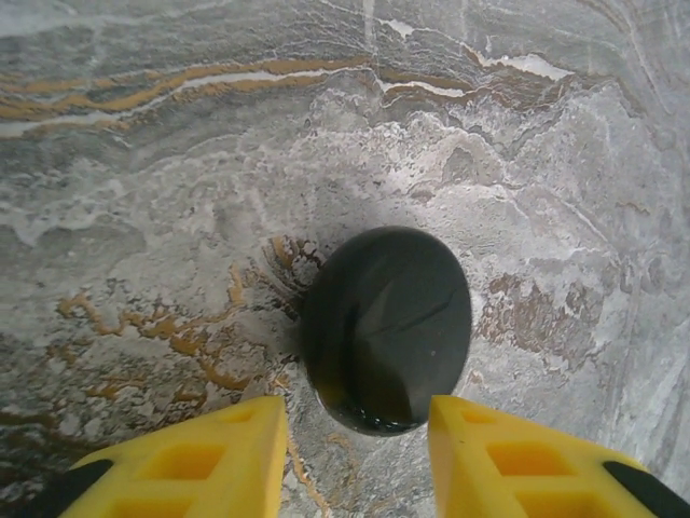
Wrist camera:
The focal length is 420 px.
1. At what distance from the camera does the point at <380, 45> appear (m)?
around 0.106 meters
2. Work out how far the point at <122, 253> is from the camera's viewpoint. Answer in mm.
around 73 millimeters
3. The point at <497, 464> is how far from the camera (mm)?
around 68 millimeters
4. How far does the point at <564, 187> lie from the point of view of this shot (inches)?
around 7.3 inches
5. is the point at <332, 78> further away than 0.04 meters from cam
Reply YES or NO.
YES
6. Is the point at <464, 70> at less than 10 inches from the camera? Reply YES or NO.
YES
